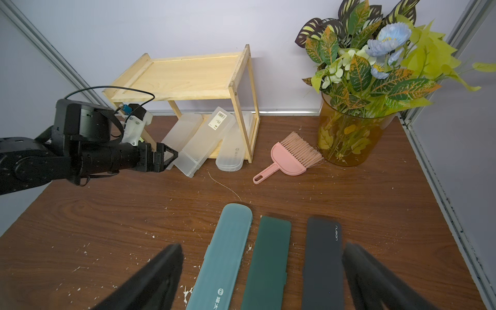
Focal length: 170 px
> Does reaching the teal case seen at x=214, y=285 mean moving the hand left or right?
left
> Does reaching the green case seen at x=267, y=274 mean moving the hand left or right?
right
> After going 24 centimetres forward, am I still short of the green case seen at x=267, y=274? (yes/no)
no
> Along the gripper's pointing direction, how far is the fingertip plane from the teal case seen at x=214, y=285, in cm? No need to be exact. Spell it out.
thirteen centimetres
